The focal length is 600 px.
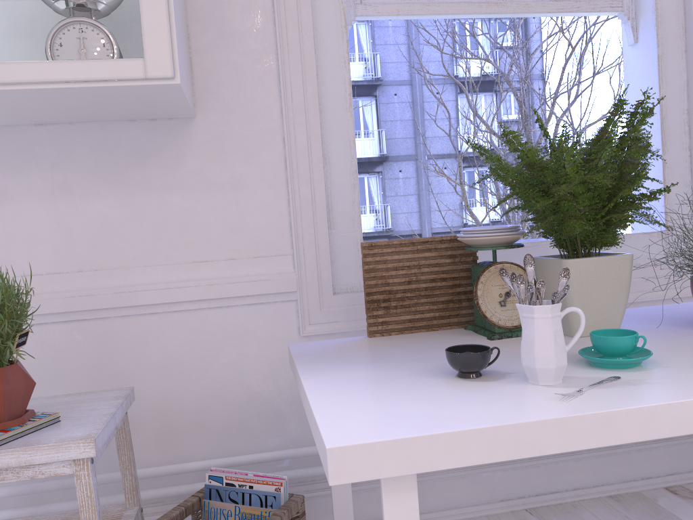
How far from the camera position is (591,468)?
6.32 ft

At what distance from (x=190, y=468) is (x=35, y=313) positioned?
0.60 meters

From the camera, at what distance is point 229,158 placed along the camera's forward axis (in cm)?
171

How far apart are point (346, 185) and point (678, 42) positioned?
47.3 inches

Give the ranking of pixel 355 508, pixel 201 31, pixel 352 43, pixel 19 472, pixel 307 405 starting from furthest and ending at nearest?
1. pixel 352 43
2. pixel 355 508
3. pixel 201 31
4. pixel 19 472
5. pixel 307 405

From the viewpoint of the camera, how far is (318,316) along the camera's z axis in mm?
1768

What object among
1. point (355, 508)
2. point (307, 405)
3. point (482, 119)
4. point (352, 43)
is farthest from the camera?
point (352, 43)

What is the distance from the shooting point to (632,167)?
1286 millimetres

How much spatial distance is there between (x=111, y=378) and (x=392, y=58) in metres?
4.18

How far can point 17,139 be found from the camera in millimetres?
1622

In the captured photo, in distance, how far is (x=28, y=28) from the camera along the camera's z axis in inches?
49.2

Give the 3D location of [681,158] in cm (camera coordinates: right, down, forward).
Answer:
(111, -34, 199)

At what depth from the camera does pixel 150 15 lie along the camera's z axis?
1288 millimetres

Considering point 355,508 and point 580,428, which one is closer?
point 580,428

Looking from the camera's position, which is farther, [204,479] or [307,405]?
[204,479]

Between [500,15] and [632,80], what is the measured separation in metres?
0.53

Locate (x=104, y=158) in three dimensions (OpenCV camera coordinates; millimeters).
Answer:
(-669, -280, 1660)

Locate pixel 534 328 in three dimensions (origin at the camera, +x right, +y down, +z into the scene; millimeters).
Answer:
(299, 108, 955)

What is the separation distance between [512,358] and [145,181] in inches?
43.5

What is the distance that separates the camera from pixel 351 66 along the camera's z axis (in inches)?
201

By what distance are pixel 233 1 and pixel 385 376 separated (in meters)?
1.19

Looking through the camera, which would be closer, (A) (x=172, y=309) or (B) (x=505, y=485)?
(A) (x=172, y=309)

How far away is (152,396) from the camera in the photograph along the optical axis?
1.71 meters
